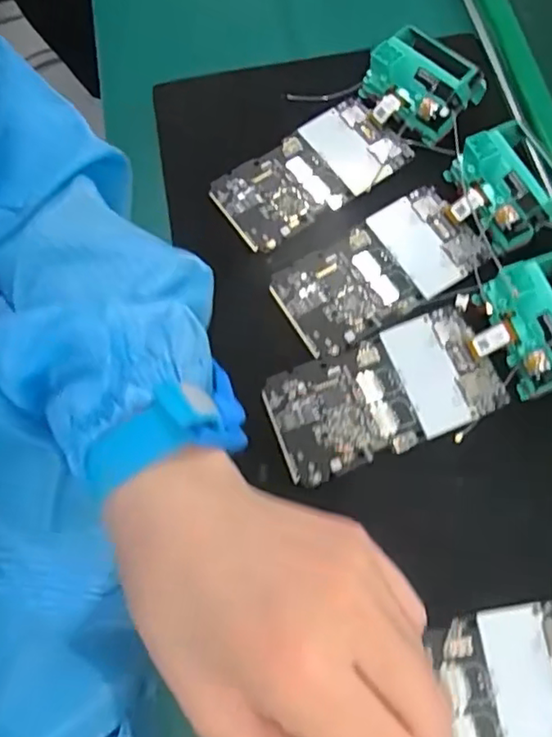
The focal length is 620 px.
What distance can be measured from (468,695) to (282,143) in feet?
1.113

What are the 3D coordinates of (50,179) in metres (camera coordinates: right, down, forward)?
(-0.106, -0.091, 0.294)

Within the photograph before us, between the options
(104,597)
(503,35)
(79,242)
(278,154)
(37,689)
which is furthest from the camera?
(503,35)

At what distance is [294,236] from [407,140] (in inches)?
4.17

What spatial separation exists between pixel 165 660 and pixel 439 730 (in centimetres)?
9.3

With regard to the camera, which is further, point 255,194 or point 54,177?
point 255,194

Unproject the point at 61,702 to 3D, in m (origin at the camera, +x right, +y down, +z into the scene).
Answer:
(-0.101, 0.158, 0.331)

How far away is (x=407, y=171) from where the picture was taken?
1.318 ft

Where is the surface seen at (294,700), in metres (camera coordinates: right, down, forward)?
(0.007, 0.095, 0.194)

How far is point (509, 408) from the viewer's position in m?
0.350

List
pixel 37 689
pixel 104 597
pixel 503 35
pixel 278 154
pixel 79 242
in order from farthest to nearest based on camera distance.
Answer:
pixel 503 35, pixel 278 154, pixel 104 597, pixel 37 689, pixel 79 242

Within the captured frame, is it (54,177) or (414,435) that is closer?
(54,177)

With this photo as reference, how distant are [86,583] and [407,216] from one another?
28.7cm

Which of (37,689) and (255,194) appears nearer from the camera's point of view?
(37,689)

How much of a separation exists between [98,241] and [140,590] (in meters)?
0.152

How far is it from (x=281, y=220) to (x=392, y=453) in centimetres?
16.6

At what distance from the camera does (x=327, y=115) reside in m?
0.423

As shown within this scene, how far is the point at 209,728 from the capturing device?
22.2 centimetres

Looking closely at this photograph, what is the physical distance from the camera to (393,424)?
0.354 meters

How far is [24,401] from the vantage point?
0.277 metres

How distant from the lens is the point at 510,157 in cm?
36.7

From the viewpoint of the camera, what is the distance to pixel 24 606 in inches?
13.40

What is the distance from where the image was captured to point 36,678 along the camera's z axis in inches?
12.89
